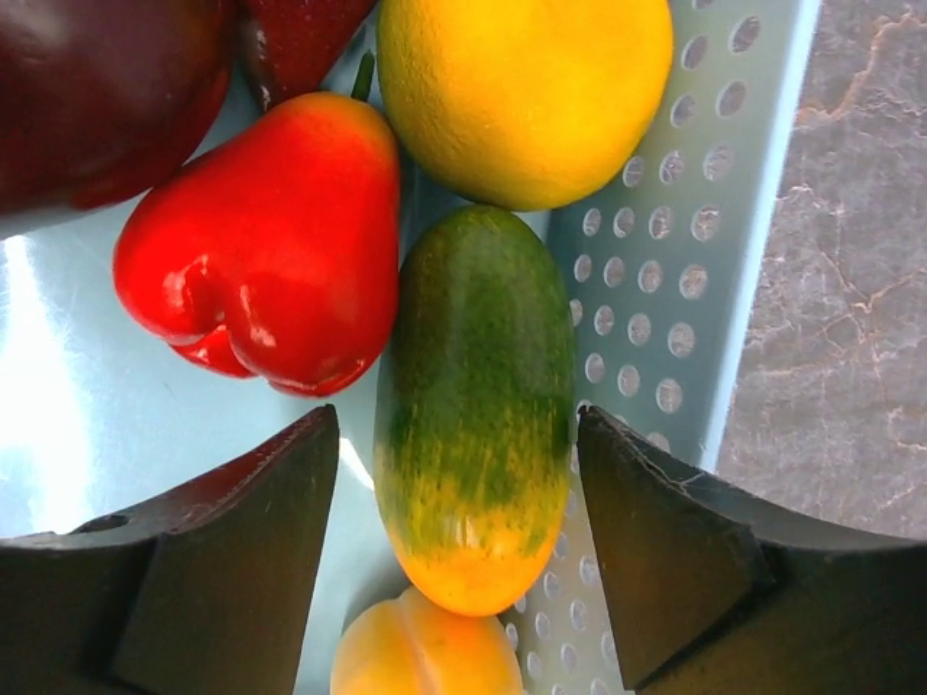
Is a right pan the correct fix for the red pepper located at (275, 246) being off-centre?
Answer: no
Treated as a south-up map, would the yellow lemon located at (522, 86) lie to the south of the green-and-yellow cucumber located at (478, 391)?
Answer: yes
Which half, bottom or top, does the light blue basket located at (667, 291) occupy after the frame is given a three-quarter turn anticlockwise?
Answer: bottom
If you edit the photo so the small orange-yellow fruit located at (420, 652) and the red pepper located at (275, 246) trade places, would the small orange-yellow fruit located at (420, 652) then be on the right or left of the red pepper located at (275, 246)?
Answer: left
